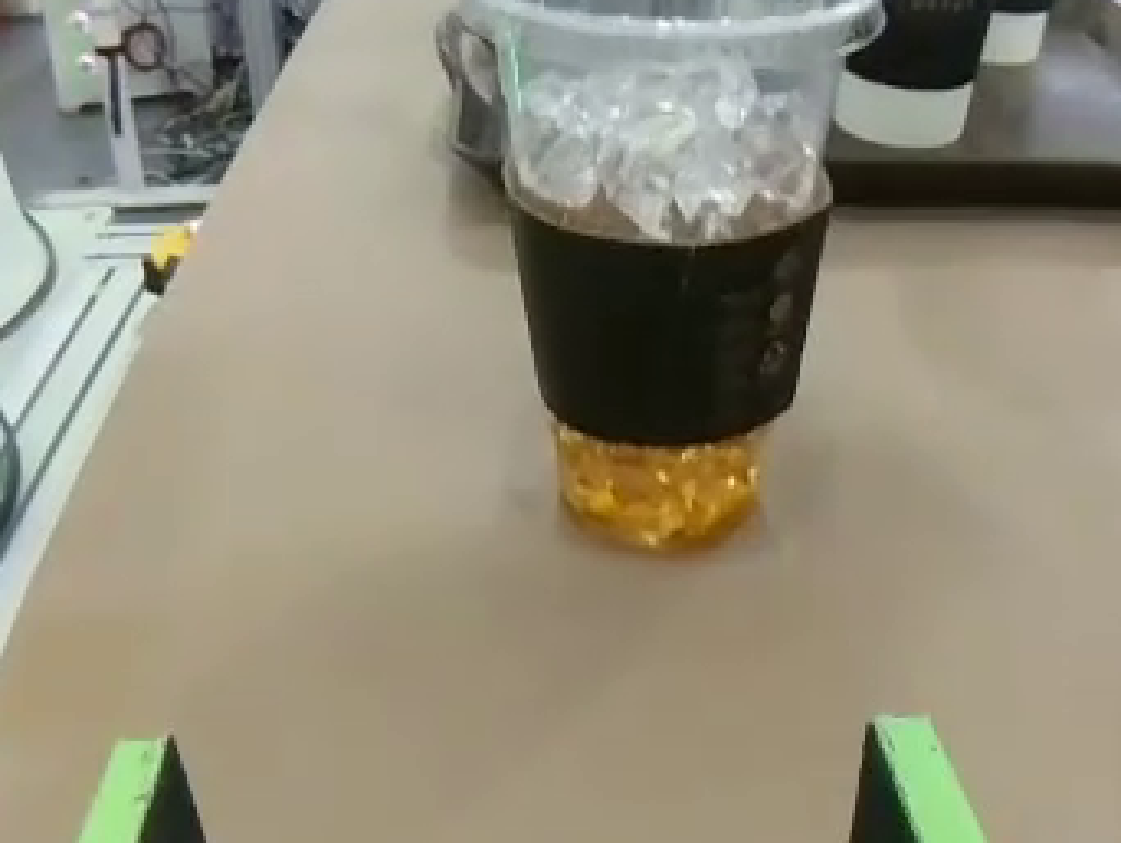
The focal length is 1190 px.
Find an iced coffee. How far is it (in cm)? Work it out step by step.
Location: (667, 227)
Endpoints: (501, 144), (828, 217)
Apparent span = √((828 - 501)² + (217 - 144)²) = 335 px
True span ≈ 7.4 cm
Depth = focal length · true span / apparent span = 1190 · 7.4 / 335 = 26.3 cm
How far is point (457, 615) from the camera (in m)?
0.291
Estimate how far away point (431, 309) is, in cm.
40.8
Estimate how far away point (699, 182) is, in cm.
24.4
